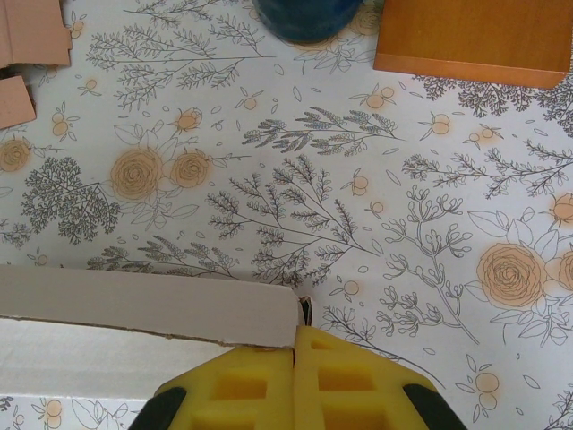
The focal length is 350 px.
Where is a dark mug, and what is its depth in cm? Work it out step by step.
Pixel: (307, 21)
Endpoints: (262, 21), (349, 21)
Size in the image = 349 - 262 = 87 px
Actual size: about 6.3 cm
Distance from the camera = focal length * actual size / size in the image = 350 * 6.3 / 87 = 25.3 cm
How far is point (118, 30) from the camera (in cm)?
28.4
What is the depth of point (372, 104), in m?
0.245
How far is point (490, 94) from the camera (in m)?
0.237
